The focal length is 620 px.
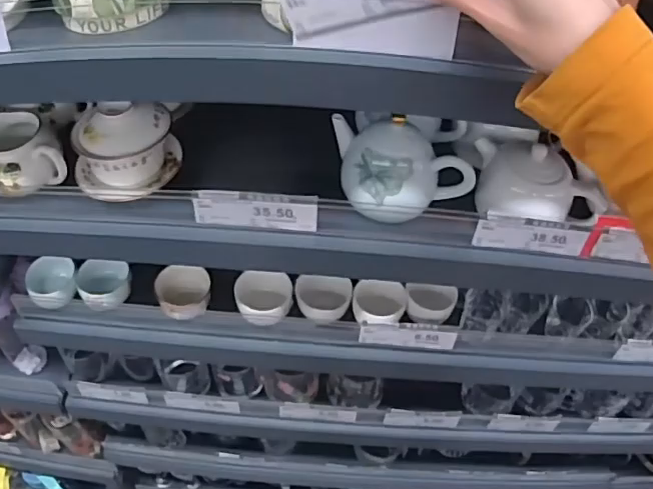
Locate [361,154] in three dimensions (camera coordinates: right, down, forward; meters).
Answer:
(0.028, -0.072, 0.490)

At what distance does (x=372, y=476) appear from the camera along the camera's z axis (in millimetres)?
950

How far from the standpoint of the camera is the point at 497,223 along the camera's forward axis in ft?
1.616

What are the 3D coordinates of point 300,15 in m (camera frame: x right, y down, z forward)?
(-0.014, -0.141, 0.358)

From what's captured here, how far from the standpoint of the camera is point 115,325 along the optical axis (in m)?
0.647

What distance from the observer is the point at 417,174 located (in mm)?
489

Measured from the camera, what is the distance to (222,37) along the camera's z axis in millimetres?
390

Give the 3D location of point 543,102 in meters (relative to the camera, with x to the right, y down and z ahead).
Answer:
(0.114, -0.076, 0.303)

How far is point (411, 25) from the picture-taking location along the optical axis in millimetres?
362

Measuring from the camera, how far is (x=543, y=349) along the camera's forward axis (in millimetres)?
650

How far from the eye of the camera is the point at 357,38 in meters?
0.374

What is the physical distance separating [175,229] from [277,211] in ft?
0.300

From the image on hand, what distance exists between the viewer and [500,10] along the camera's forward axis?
0.987 feet
